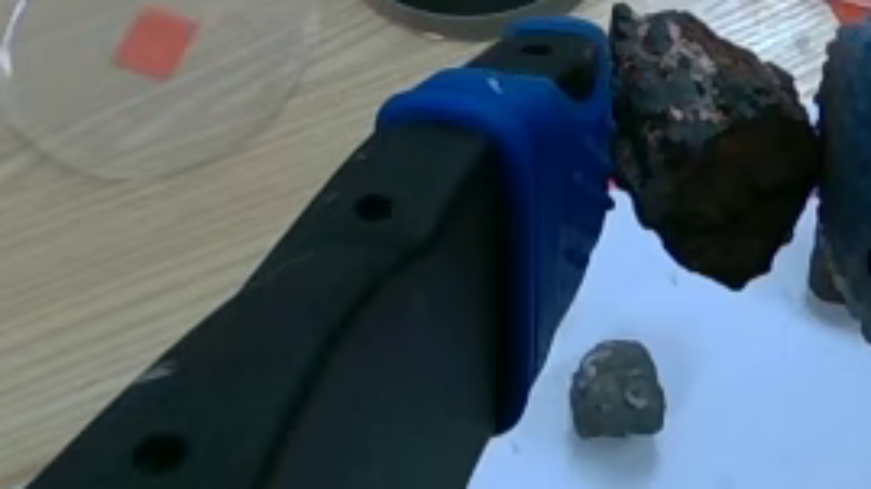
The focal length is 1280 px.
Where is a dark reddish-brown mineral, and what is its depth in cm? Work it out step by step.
Pixel: (704, 140)
Edge pixels: (712, 28), (719, 283)
Size in pixels = √((719 − 712)² + (283 − 28)²) = 255 px
Real size ≈ 2.9 cm
Depth = focal length × real size ÷ size in pixels = 1280 × 2.9 ÷ 255 = 14.6 cm
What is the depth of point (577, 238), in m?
0.13
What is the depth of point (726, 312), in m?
0.33
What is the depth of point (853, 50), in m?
0.13
